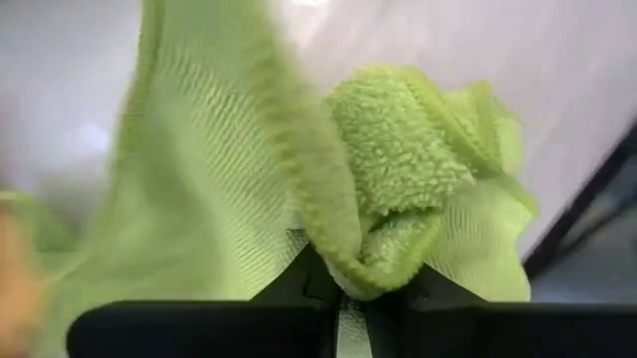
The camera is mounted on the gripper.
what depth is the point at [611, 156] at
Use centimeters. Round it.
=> about 22 centimeters
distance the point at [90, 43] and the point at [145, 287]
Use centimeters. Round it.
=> about 11 centimeters
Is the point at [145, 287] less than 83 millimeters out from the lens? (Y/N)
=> N
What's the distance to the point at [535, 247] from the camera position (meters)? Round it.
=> about 0.23 meters
